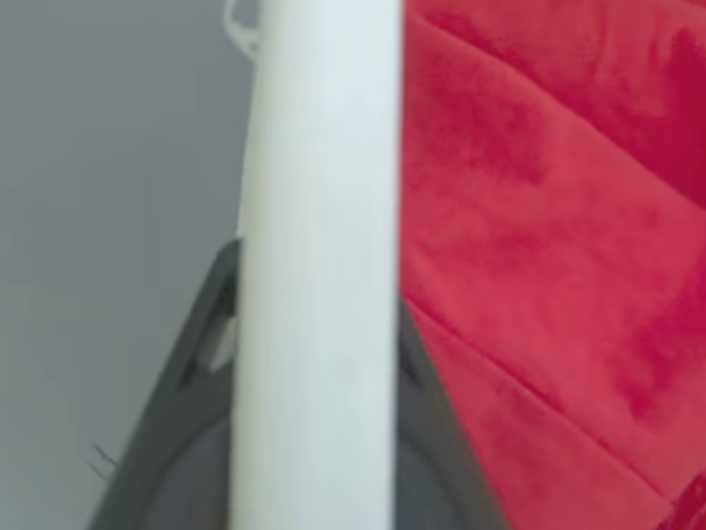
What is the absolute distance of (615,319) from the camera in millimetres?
129

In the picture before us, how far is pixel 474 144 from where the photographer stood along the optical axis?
0.131m

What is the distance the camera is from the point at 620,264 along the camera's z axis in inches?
5.17

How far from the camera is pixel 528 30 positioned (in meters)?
0.144

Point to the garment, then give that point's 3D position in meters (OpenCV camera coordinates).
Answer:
[654, 193], at (0.047, -0.011, 0.136)

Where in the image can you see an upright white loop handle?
(319, 52)

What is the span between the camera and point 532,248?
0.422ft

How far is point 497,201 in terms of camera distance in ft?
0.423

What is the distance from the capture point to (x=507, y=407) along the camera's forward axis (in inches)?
4.59

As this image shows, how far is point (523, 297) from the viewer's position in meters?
0.126
